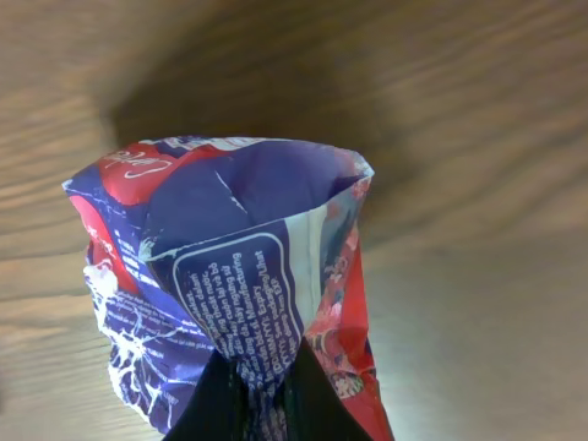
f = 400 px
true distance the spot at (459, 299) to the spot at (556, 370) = 74 mm.
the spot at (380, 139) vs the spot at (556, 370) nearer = The spot at (380, 139).
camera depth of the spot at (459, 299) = 215 mm.
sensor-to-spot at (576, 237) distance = 205 mm.
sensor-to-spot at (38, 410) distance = 233 mm.
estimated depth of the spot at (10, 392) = 227 mm.
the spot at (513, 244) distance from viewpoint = 205 mm.
